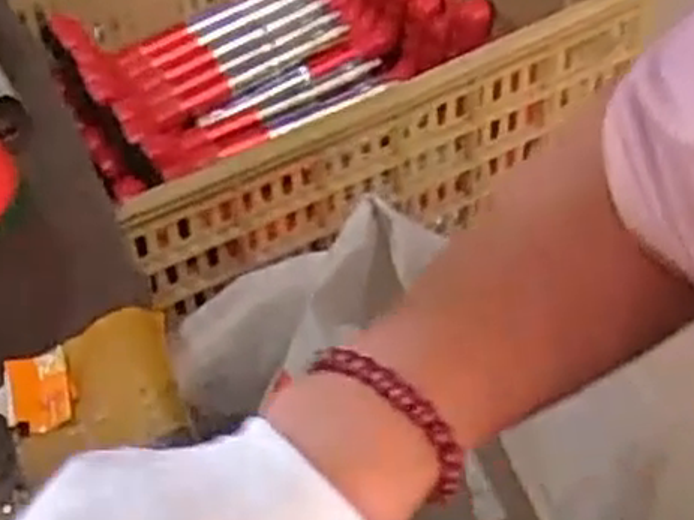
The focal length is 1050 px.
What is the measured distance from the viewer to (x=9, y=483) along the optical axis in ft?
1.34

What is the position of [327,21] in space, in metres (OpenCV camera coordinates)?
(-0.026, -0.287, 1.286)

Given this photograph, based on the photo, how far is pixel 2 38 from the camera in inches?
25.43

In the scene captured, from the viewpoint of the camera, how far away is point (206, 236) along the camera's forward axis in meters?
0.96

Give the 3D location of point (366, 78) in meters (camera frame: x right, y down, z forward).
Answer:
(0.020, -0.211, 1.248)

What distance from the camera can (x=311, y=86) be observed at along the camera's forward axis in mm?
1246

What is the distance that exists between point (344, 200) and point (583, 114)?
0.28 m

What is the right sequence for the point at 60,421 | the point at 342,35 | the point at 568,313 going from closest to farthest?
the point at 568,313 → the point at 60,421 → the point at 342,35

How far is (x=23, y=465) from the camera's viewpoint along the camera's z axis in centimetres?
41.3

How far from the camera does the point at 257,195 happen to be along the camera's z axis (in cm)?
97.0

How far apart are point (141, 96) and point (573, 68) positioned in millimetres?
470

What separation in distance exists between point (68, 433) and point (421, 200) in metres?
0.72

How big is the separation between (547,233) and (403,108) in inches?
24.01

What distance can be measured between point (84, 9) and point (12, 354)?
3.176 feet

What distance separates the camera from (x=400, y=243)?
65.4 cm

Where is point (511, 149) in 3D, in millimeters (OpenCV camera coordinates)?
(165, -113, 1116)

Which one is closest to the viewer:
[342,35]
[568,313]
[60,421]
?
[568,313]

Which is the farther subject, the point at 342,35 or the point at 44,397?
the point at 342,35

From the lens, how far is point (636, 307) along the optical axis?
15.68 inches

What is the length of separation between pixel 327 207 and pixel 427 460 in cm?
69.8

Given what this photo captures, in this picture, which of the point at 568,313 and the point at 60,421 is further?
the point at 60,421

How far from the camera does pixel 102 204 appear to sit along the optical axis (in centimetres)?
52.9

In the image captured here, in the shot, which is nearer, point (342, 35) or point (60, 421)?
point (60, 421)
